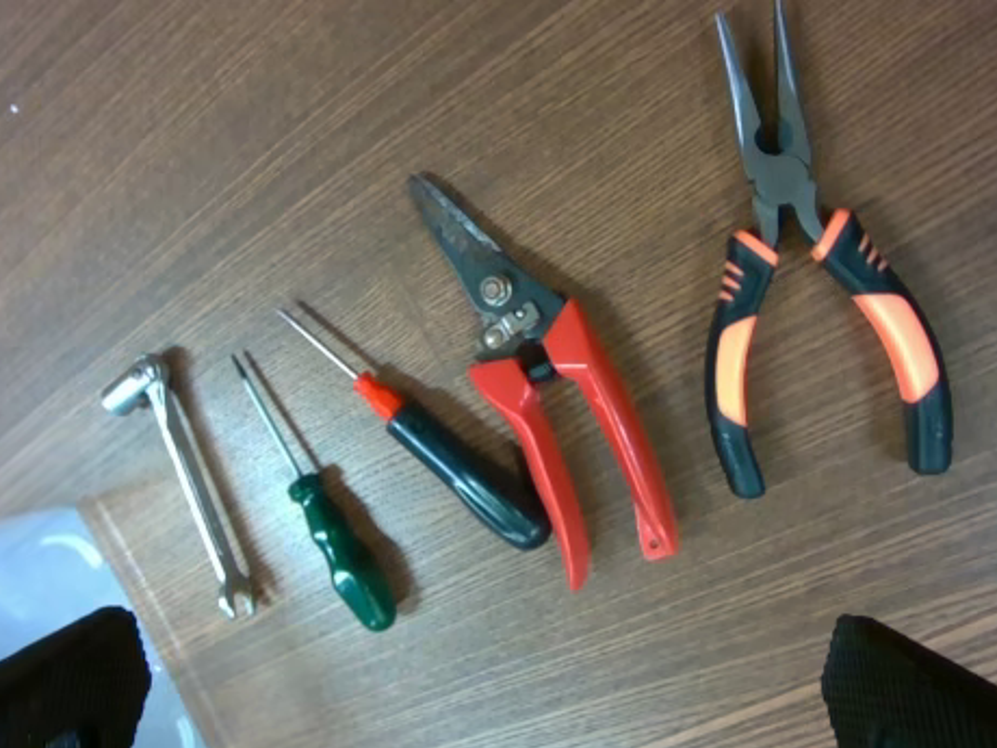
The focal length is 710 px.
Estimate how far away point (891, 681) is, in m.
0.08
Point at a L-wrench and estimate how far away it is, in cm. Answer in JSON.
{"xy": [137, 391], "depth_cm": 32.8}
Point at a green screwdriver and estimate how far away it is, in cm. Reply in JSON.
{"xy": [358, 582], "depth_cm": 29.3}
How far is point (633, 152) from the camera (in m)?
0.26
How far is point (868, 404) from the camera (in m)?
0.24
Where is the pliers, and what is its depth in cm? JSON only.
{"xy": [538, 337], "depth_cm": 26.1}
